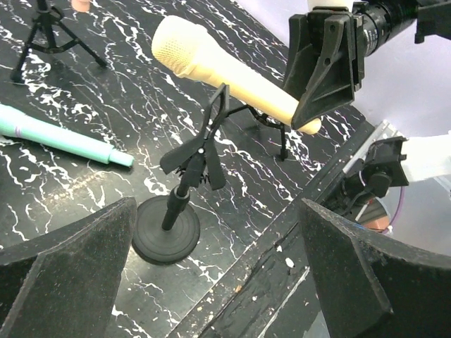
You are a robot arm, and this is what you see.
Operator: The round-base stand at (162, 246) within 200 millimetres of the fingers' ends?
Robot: Nope
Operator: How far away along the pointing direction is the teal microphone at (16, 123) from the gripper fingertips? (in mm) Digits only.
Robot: 234
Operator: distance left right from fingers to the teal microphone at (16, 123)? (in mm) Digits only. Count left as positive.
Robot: +304
